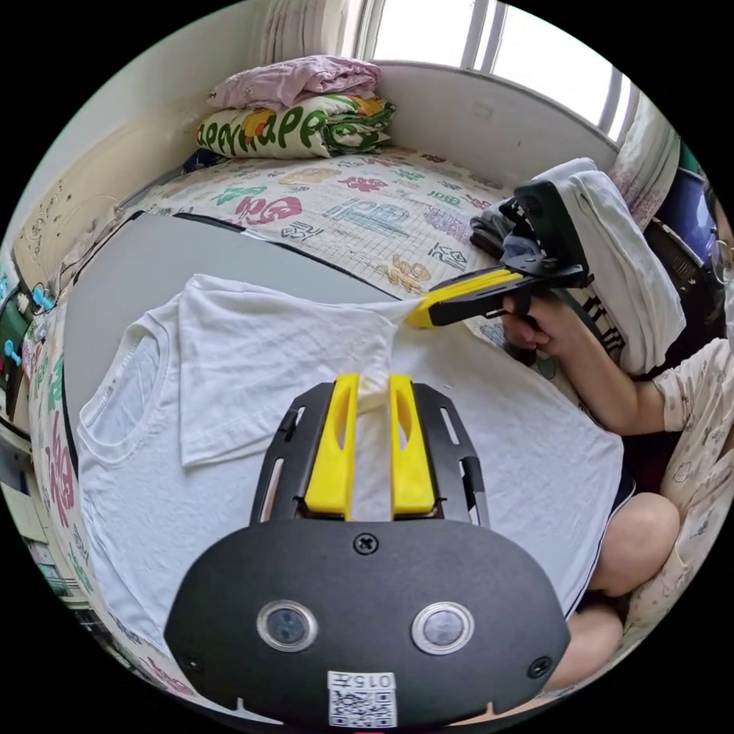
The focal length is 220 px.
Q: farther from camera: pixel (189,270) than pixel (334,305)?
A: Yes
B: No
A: A
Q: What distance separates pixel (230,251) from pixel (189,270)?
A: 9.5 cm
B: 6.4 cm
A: A
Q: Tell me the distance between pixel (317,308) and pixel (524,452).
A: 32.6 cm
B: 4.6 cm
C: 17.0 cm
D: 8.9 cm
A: A
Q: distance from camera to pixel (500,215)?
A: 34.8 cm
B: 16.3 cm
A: A
